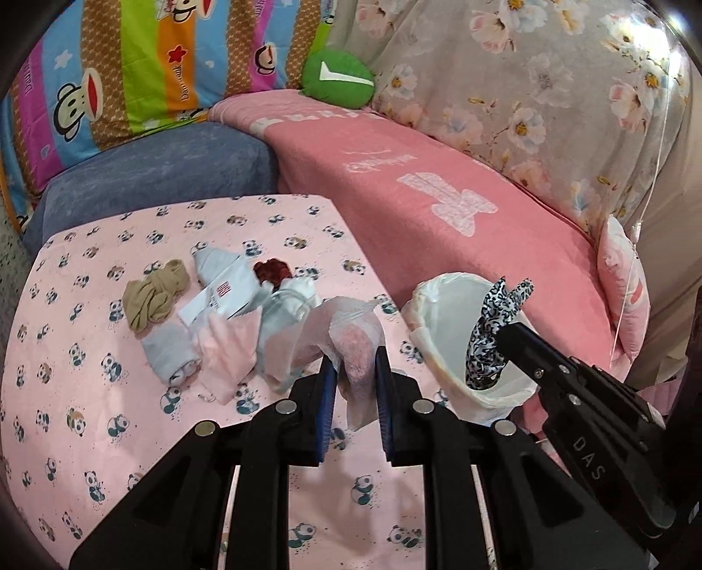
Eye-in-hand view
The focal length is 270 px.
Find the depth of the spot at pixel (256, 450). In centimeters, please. Roughly 5.6cm
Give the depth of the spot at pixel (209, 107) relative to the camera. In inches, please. Roughly 29.1in
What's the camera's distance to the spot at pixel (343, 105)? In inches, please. Roughly 40.1in
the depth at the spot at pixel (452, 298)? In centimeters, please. Roughly 48.0cm
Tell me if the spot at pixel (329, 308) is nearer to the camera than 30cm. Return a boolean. True
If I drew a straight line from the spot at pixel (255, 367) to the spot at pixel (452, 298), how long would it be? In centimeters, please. Roughly 36.2cm
